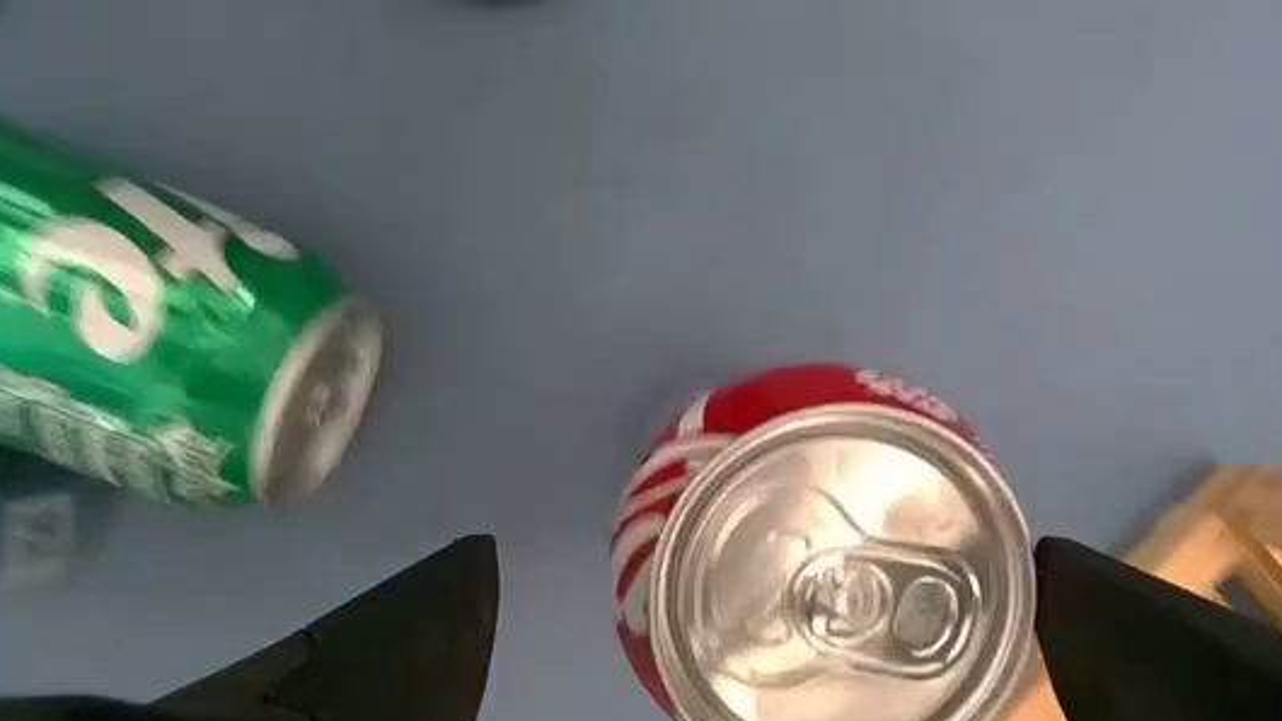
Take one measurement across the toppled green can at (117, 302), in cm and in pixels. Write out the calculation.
True span ≈ 5.9 cm
Opposite edges: (54, 460), (164, 187)
Span in pixels = √((164 − 54)² + (460 − 187)²) = 294 px
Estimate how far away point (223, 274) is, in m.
0.153
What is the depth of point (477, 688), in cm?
9.4
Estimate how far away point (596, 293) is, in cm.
21.2
